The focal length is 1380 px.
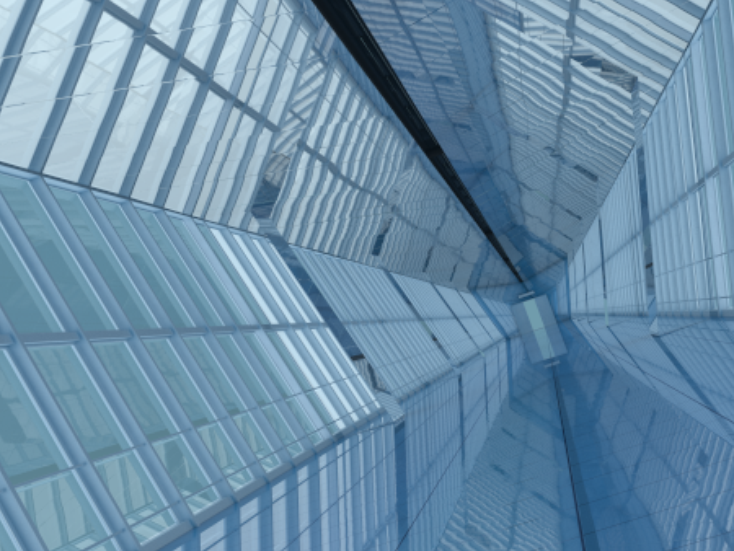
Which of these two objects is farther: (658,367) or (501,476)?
(658,367)

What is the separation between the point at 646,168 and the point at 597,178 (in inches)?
760

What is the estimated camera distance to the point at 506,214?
3862cm

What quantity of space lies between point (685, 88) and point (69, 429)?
49.8ft

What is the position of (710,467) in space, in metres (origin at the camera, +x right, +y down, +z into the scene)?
(1.66, 0.88, 7.34)

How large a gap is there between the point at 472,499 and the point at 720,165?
14.4 metres

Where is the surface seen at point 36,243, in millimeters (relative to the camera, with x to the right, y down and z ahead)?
(-7884, -726, 33259)

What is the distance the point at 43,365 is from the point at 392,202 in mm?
8664

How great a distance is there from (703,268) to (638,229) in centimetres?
1757

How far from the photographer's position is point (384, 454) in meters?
17.1

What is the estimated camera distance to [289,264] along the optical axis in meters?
26.2

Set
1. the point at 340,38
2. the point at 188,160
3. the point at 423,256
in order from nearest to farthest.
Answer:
1. the point at 340,38
2. the point at 188,160
3. the point at 423,256

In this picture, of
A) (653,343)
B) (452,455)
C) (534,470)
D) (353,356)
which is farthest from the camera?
(353,356)

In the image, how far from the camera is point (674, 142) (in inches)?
985

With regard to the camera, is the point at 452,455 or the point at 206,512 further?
the point at 206,512

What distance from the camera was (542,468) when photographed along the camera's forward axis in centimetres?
981

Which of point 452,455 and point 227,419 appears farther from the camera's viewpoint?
point 227,419

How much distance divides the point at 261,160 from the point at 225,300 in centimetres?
2016

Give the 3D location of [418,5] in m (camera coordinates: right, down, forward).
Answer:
(0.46, -2.30, 11.81)

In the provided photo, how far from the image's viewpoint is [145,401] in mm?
30666

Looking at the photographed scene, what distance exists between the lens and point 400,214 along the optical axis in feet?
102

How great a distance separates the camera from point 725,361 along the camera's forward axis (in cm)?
1406

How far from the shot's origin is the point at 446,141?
65.9 feet
